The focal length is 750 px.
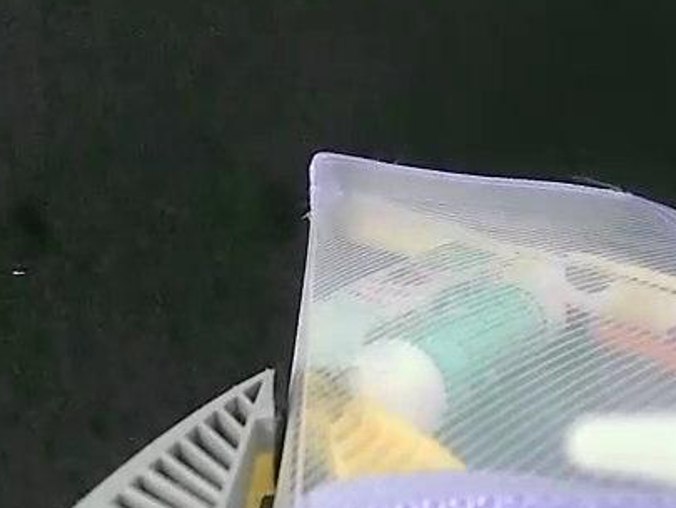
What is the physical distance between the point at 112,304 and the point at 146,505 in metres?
0.204

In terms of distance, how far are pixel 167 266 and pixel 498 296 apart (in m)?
0.138

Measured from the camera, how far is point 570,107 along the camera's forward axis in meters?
0.316

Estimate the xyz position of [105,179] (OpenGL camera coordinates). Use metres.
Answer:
(-0.091, 0.029, -0.306)

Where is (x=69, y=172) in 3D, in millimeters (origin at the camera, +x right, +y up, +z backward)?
(-106, 32, -307)

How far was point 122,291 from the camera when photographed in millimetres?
298

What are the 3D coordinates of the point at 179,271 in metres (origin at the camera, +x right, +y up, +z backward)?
(-0.062, -0.007, -0.298)

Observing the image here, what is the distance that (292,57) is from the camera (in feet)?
1.040

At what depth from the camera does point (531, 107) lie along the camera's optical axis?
315 millimetres

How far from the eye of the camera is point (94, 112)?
0.312 meters

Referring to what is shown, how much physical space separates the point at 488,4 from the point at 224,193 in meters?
0.138

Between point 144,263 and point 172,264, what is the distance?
0.43 inches

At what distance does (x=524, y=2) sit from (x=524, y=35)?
0.049 feet

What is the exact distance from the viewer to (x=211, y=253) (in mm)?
300

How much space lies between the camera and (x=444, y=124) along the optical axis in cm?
31.3

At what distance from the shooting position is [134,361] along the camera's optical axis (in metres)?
0.293

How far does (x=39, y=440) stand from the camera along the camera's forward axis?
0.290 m

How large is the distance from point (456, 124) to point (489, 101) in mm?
18
